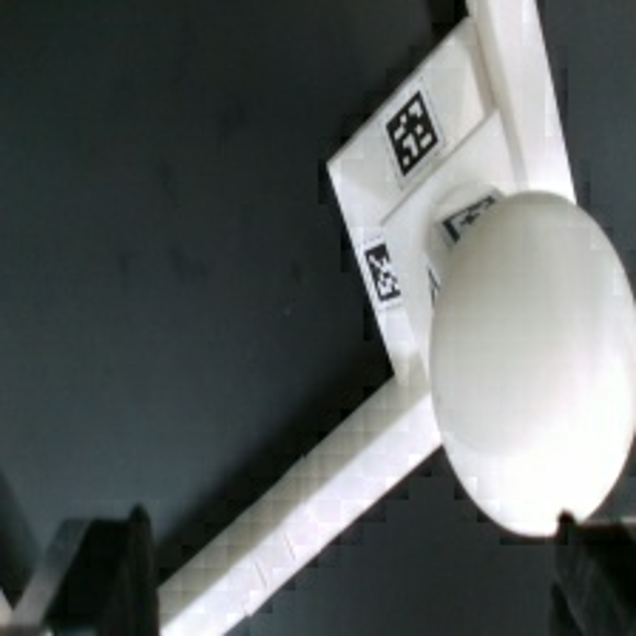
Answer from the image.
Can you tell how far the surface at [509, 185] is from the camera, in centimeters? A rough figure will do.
19
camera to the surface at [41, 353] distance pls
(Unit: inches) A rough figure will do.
10
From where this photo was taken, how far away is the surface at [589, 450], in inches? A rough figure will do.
5
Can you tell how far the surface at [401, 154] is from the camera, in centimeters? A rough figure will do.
23
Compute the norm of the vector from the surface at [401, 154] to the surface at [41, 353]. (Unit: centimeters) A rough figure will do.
22
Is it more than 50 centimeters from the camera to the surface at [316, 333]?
nope
